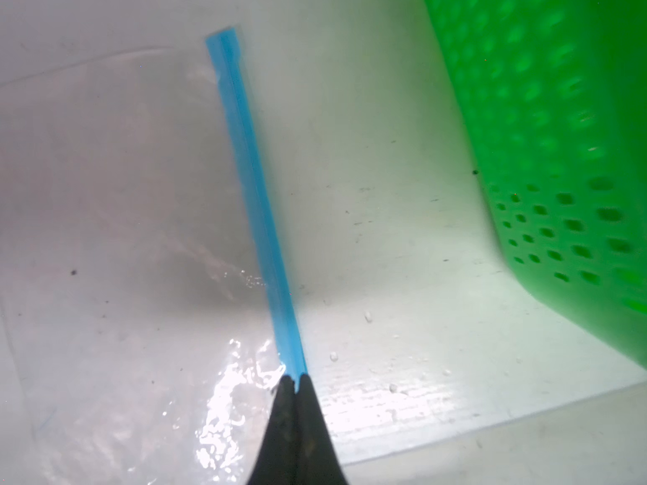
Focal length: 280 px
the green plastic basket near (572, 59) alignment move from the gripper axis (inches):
3 to the right / 4 up
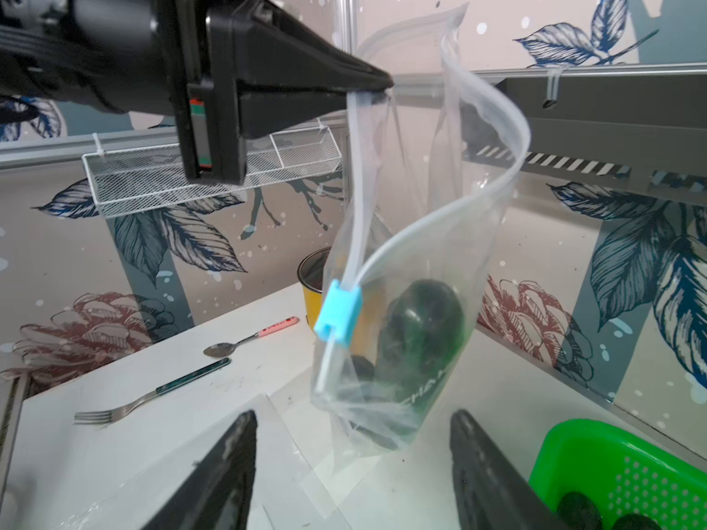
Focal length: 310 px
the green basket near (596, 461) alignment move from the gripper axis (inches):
10 to the right / 10 down
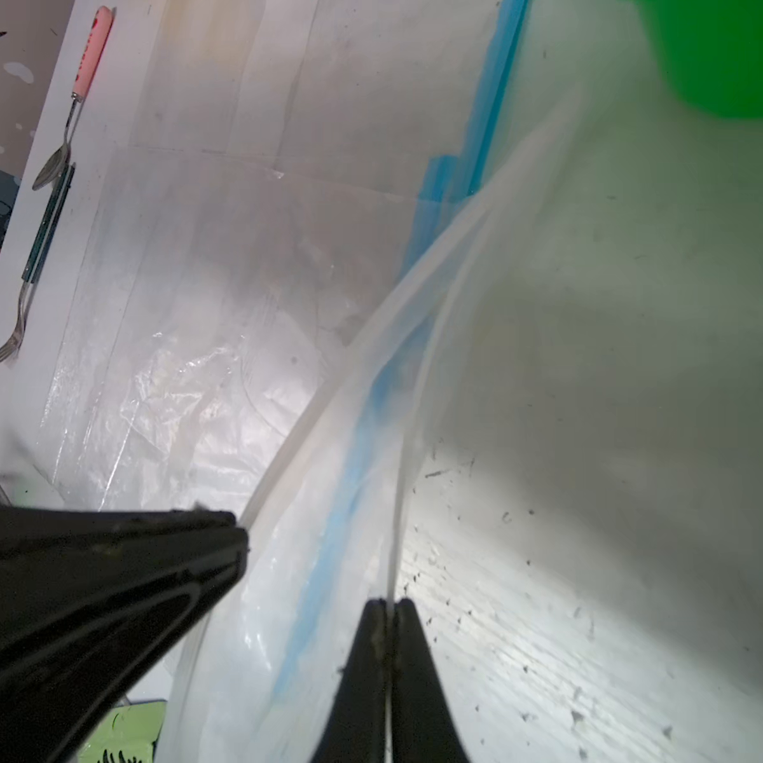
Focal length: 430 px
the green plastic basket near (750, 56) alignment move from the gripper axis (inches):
3 to the right / 4 up
